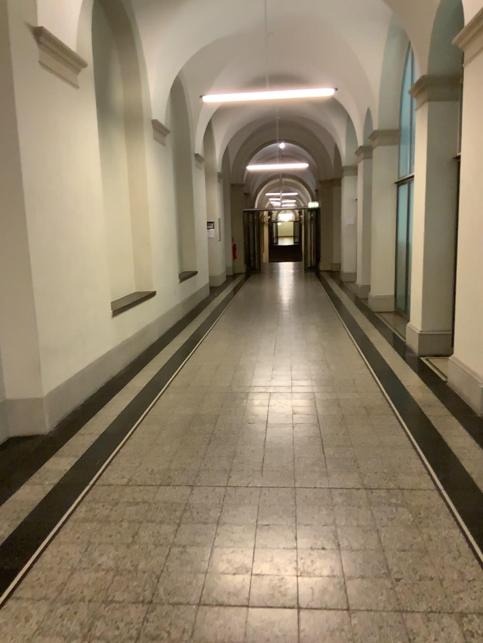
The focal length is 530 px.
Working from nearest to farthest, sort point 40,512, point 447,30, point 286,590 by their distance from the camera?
1. point 286,590
2. point 40,512
3. point 447,30

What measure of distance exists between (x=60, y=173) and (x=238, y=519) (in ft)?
10.5

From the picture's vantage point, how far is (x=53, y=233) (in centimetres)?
433

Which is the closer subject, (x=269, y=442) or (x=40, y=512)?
(x=40, y=512)

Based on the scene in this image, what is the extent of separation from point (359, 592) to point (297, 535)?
474 millimetres

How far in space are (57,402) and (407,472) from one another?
277 centimetres

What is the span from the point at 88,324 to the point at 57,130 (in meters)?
1.68

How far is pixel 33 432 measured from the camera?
4.12 metres

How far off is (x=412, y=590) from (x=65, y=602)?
4.71ft

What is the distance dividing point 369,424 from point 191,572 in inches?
82.3

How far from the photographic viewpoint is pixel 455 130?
185 inches

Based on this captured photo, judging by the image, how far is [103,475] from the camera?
10.9 ft

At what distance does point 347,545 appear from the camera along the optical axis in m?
2.53

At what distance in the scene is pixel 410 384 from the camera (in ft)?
16.1

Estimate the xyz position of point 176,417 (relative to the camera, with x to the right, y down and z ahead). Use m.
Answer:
(-0.52, 0.83, 4.31)

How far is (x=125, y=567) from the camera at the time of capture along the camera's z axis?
7.87 ft

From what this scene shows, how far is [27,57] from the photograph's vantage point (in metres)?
3.92

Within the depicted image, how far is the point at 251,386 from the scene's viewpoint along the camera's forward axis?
4.99m

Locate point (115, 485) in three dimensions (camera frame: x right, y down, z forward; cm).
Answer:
(-75, 103, 320)

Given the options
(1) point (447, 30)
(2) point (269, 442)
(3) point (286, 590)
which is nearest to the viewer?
(3) point (286, 590)

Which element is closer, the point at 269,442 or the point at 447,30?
the point at 269,442

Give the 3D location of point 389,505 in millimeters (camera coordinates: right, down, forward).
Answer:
(812, 1036, 2881)
